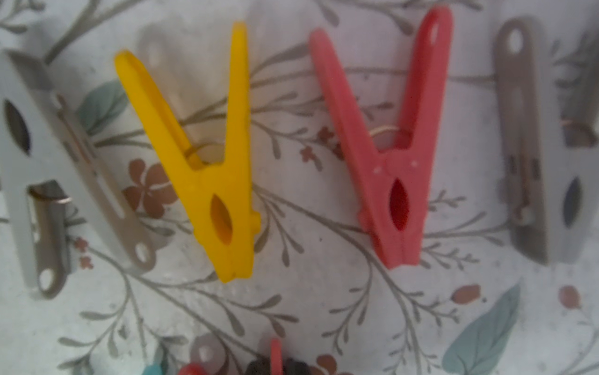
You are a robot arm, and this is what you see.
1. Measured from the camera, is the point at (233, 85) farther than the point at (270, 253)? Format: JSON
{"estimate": false}
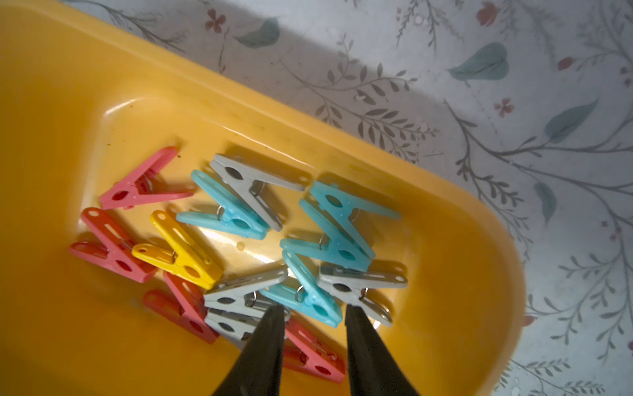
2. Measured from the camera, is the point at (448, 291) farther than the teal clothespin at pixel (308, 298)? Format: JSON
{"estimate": false}
